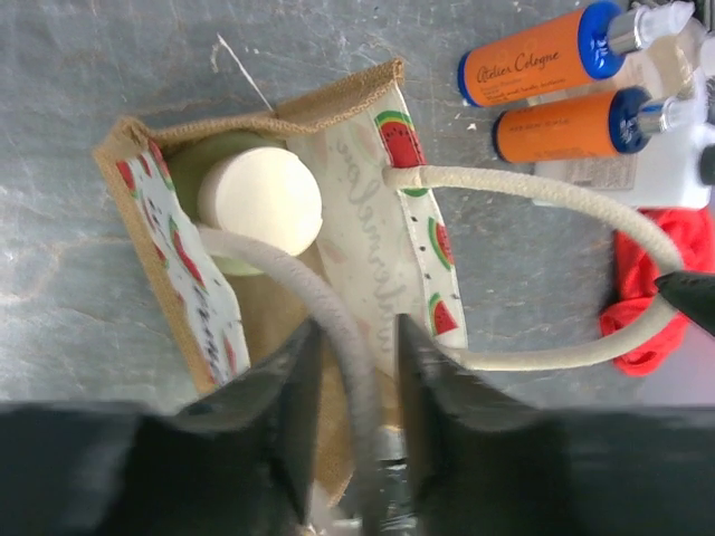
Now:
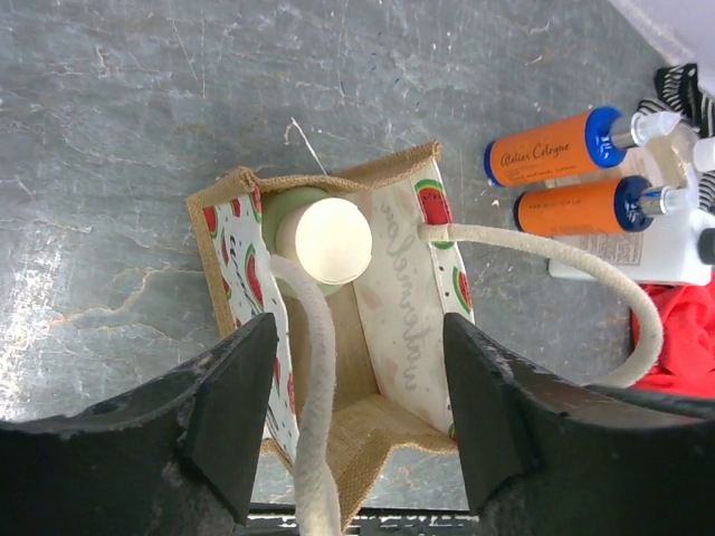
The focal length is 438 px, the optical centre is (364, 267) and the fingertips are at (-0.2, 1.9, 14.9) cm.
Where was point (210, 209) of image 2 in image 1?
[123, 164]
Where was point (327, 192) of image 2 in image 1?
[261, 137]
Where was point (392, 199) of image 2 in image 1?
[349, 136]
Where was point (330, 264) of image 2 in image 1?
[268, 237]
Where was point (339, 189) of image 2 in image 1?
[272, 133]
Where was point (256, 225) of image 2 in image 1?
[168, 191]
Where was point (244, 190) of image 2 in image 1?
[138, 147]
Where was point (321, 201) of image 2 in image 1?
[246, 155]
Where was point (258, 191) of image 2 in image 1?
[157, 148]
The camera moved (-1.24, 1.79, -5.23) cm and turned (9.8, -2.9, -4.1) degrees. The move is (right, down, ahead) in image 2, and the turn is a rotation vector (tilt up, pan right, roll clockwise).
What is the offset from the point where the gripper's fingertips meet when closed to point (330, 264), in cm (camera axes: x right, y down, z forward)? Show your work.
Same point in image 1: (268, 237)
Lens distortion: small
Without the rotation = (268, 237) rotated by (-9.8, 2.9, 4.1) degrees = (291, 306)
Shift in y = 306 - 264 = 42 px
Pixels from centre = 306 - 267 = 39 px
Depth = (focal length * move down - pixels from centre * move ahead) / shift = (438 * 1.79 - 39 * (-5.23)) / 42 = (784.02 - (-203.97)) / 42 = 987.99 / 42 = 23.5 cm
Right of the camera = (x - centre x) * depth / focal length = (330 - 364) * 23.5 / 438 = -1.8 cm
Down from the camera = (y - centre y) * depth / focal length = (264 - 267) * 23.5 / 438 = -0.2 cm
Offset = (right, down, depth) - fingertips = (-1.8, -0.2, 23.5) - (-0.2, 1.9, 14.9) = (-1.6, -2.1, 8.6) cm
Between the fingers? no
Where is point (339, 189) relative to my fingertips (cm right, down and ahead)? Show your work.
Same point in image 1: (272, 133)
Lens distortion: small
Without the rotation = (272, 133) rotated by (-9.8, 2.9, 4.1) degrees = (305, 207)
Shift in x = 305 - 339 = -34 px
Pixels from centre = 305 - 364 = -59 px
Depth = (focal length * move right - pixels from centre * move ahead) / shift = (438 * (-1.24) - (-59) * (-5.23)) / (-34) = (-543.12 - 308.57) / (-34) = -851.69 / (-34) = 25.0 cm
Right of the camera = (x - centre x) * depth / focal length = (339 - 364) * 25.0 / 438 = -1.4 cm
Down from the camera = (y - centre y) * depth / focal length = (189 - 267) * 25.0 / 438 = -4.5 cm
Offset = (right, down, depth) - fingertips = (-1.4, -4.5, 25.0) - (-0.2, 1.9, 14.9) = (-1.2, -6.4, 10.1) cm
Between the fingers? no
